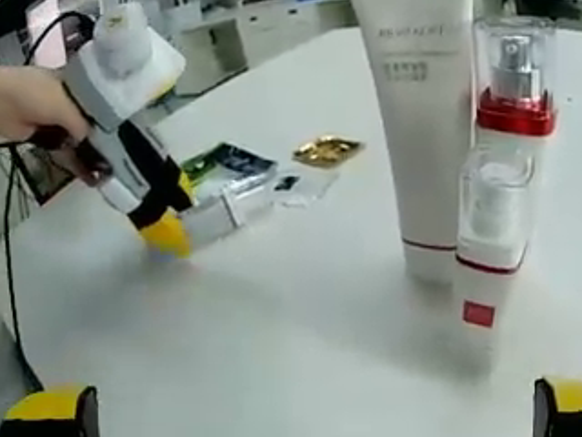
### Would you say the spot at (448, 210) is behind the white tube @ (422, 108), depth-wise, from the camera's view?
yes

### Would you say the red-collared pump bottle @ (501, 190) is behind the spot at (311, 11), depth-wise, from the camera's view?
no

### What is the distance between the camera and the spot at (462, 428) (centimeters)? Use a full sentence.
Looking through the camera, the spot at (462, 428) is about 16 cm away.

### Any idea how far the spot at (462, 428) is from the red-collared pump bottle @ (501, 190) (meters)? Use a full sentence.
Taking depth into account, the spot at (462, 428) and the red-collared pump bottle @ (501, 190) are 0.13 m apart.

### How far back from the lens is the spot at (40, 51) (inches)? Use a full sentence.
The spot at (40, 51) has a depth from the camera of 30 in.

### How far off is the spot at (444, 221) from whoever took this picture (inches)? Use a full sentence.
The spot at (444, 221) appears at a camera distance of 8 in.

